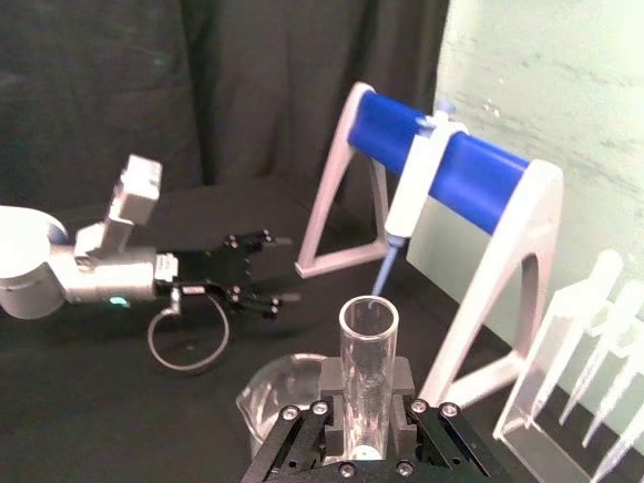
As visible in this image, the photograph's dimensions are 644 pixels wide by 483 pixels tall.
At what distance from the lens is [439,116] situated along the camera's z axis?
1.337 ft

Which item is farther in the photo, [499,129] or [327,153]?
[327,153]

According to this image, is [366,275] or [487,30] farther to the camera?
[487,30]

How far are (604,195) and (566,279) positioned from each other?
172mm

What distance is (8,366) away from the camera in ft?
1.594

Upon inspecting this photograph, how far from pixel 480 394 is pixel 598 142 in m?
0.459

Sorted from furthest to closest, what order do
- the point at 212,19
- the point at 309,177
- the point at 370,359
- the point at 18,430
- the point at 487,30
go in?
1. the point at 309,177
2. the point at 487,30
3. the point at 212,19
4. the point at 18,430
5. the point at 370,359

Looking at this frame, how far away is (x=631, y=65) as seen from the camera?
61.0cm

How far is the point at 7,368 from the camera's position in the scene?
1.584 ft

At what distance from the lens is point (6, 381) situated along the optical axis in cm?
46.9

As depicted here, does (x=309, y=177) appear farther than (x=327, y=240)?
Yes

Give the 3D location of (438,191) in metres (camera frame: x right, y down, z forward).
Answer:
(0.117, -0.051, 0.436)

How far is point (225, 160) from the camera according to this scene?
889mm

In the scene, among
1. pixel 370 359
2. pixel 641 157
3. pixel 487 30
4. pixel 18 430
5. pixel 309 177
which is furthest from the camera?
pixel 309 177

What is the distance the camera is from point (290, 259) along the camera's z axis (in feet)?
2.266

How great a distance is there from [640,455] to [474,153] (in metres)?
0.354

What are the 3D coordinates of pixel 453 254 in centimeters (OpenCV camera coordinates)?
(30.9, 3.0, 101.6)

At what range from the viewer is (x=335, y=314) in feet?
1.956

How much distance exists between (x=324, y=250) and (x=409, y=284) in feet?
0.496

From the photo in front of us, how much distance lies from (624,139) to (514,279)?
0.347m

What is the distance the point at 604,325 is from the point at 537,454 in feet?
0.583

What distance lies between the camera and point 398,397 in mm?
143

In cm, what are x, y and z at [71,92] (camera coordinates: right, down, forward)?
(-40.1, -23.9, 69.9)
